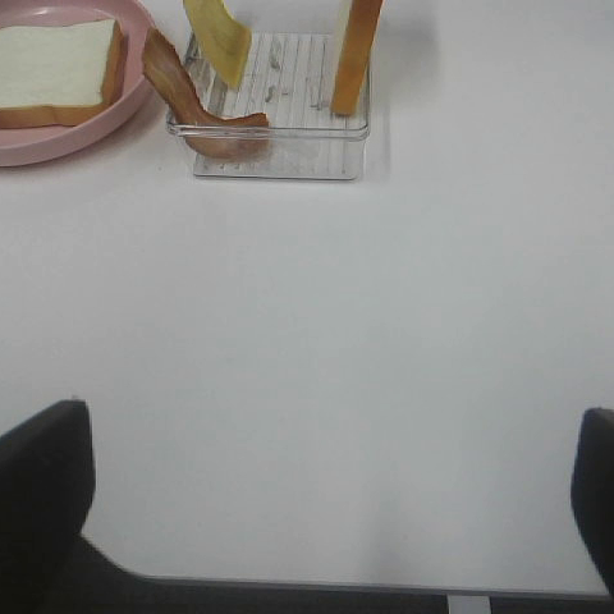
Compared with the jaws, is the orange-brown crust located at <24, 115> on the left or the right? left
Align with the yellow cheese slice located at <224, 39>: left or right? left
Estimate depth: the yellow cheese slice located at <224, 39>. around 498 mm
